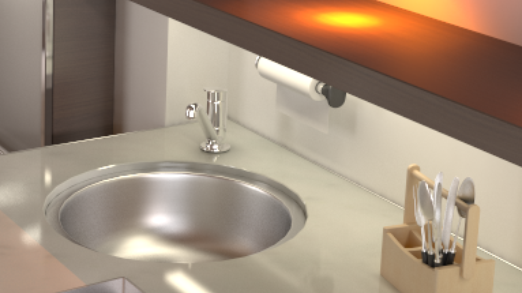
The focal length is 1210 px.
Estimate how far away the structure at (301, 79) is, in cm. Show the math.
Edges: (256, 65), (344, 102)
Actual size ≈ 17.8 cm
Size in the image = √((344 - 256)² + (102 - 65)²) = 95 px
Distance from the camera = focal length × actual size / size in the image = 1210 × 17.8 / 95 = 226.7 cm
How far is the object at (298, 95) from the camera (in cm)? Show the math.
Edges: (257, 57), (328, 132)
Actual size ≈ 19.3 cm
Size in the image = √((328 - 257)² + (132 - 57)²) = 103 px
Distance from the camera = focal length × actual size / size in the image = 1210 × 19.3 / 103 = 226.7 cm
